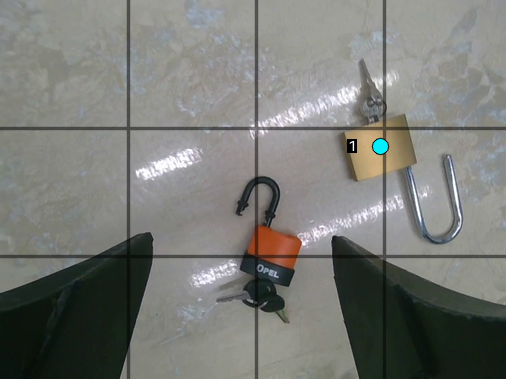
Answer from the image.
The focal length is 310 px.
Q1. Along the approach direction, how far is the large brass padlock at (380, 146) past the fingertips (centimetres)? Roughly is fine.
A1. About 12 cm

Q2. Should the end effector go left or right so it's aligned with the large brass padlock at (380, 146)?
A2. Right

